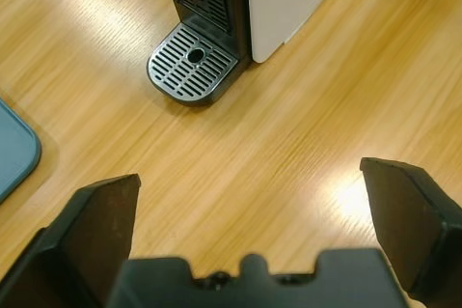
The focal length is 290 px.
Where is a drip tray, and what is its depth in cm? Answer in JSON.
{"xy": [188, 66], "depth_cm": 30.5}
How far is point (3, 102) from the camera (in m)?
0.318
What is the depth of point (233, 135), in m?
0.311
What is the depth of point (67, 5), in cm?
36.3
